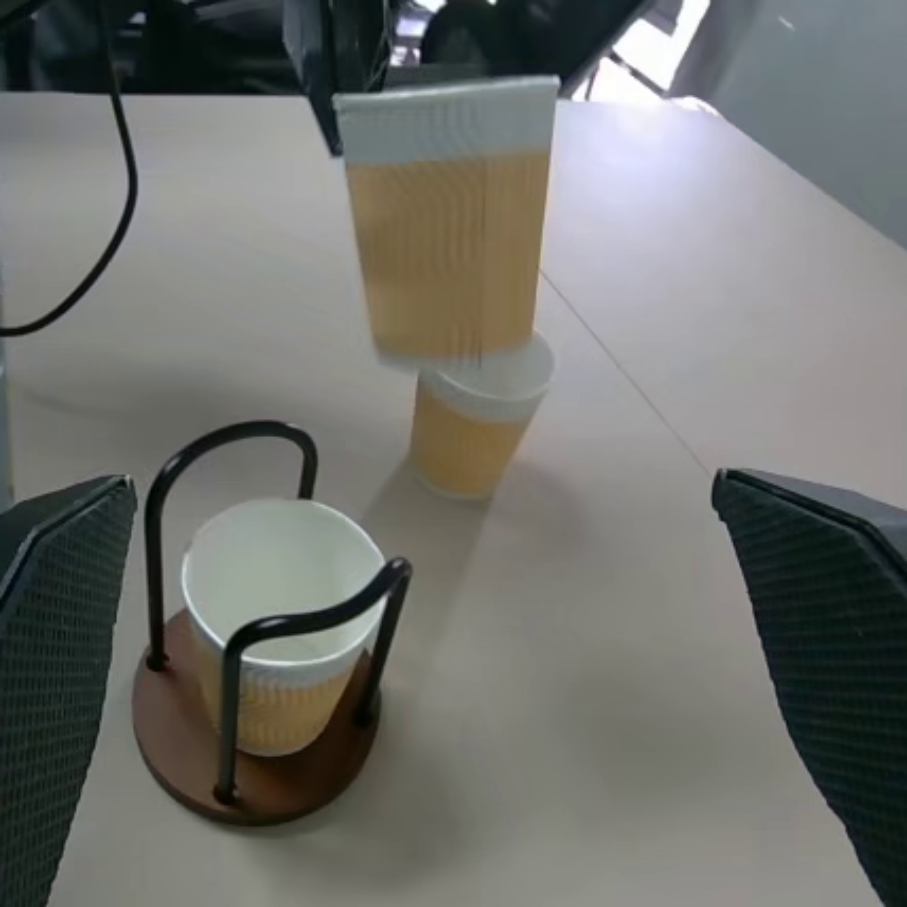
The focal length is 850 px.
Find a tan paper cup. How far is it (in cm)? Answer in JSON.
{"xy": [446, 164], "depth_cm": 26.0}
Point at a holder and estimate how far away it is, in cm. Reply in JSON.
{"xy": [253, 791], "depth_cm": 32.5}
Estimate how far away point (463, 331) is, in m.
0.296
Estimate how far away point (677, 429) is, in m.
0.533
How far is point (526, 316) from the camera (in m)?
0.299
